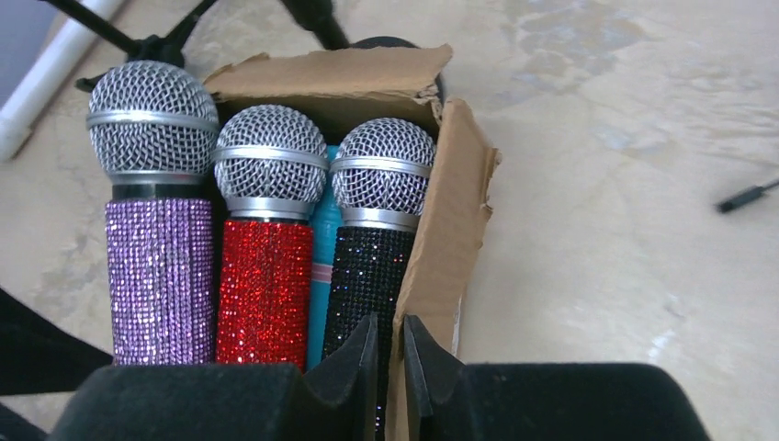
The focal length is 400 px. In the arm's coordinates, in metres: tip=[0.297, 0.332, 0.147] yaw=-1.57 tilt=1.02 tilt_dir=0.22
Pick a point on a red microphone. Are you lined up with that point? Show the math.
Red microphone: at (271, 147)
Spot straight below the gripper: (455, 324)
Error right in the image ≈ -0.043 m
Error up in the image ≈ 0.068 m
Image right, in the arm's axes = (cos(yaw), sin(yaw)) = (cos(-1.57), sin(-1.57)) = (0.001, -1.000)
Image up, in the arm's axes = (-sin(yaw), cos(yaw)) = (1.000, 0.001)
Move = error right × image right + error up × image up = -0.043 × (0.001, -1.000) + 0.068 × (1.000, 0.001) = (0.068, 0.043) m
Goal = tip + move = (0.297, 0.332) + (0.068, 0.043) = (0.365, 0.375) m
Length of the move = √(0.068² + 0.043²) = 0.080 m
Lined up (within 0.02 m)? 0.080 ≥ 0.02, so no
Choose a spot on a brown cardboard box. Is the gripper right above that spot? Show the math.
Brown cardboard box: at (350, 86)
Spot straight below the gripper: (455, 324)
Error right in the image ≈ -0.013 m
Error up in the image ≈ 0.094 m
Image right, in the arm's axes = (cos(yaw), sin(yaw)) = (cos(-1.57), sin(-1.57)) = (0.001, -1.000)
Image up, in the arm's axes = (-sin(yaw), cos(yaw)) = (1.000, 0.001)
Move = error right × image right + error up × image up = -0.013 × (0.001, -1.000) + 0.094 × (1.000, 0.001) = (0.094, 0.013) m
Goal = tip + move = (0.297, 0.332) + (0.094, 0.013) = (0.391, 0.345) m
Length of the move = √(0.094² + 0.013²) = 0.095 m
Lined up (within 0.02 m)? 0.095 ≥ 0.02, so no
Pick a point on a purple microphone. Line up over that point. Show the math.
Purple microphone: at (152, 119)
Spot straight below the gripper: (455, 324)
Error right in the image ≈ -0.084 m
Error up in the image ≈ 0.077 m
Image right, in the arm's axes = (cos(yaw), sin(yaw)) = (cos(-1.57), sin(-1.57)) = (0.001, -1.000)
Image up, in the arm's axes = (-sin(yaw), cos(yaw)) = (1.000, 0.001)
Move = error right × image right + error up × image up = -0.084 × (0.001, -1.000) + 0.077 × (1.000, 0.001) = (0.077, 0.084) m
Goal = tip + move = (0.297, 0.332) + (0.077, 0.084) = (0.374, 0.416) m
Length of the move = √(0.077² + 0.084²) = 0.114 m
Lined up to begin with (within 0.02 m)? 0.114 ≥ 0.02, so no
